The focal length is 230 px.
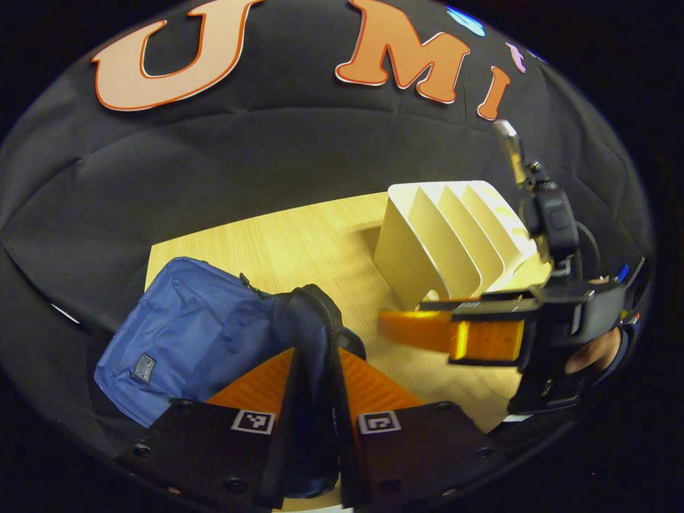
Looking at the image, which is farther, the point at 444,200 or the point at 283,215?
the point at 283,215

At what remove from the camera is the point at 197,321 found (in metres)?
0.250

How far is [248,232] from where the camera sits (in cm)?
51.3

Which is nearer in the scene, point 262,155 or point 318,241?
point 262,155

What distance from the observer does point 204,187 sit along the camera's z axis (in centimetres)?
40.3

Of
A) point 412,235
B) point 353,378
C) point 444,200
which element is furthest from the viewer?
point 444,200

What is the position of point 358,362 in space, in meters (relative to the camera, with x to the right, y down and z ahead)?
(0.011, 0.067, 0.115)

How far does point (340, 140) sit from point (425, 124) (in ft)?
0.818

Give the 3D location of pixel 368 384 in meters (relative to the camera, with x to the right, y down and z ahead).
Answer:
(0.015, 0.068, 0.092)

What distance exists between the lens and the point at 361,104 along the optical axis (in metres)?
0.367

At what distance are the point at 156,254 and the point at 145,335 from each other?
13.04 inches

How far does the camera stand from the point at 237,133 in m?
0.333

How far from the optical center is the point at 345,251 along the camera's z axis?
0.503 m

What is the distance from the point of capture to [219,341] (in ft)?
0.806

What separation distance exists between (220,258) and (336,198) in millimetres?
355

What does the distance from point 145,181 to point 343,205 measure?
19.71 inches

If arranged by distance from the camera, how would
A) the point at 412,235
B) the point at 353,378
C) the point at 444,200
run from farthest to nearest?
the point at 444,200 → the point at 412,235 → the point at 353,378

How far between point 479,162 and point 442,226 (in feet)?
1.792

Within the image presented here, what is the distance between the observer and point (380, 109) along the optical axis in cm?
39.1

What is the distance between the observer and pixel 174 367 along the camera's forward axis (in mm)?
203

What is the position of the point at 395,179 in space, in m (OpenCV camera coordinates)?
(0.166, -0.257, 0.633)

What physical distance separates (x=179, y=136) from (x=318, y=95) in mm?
269
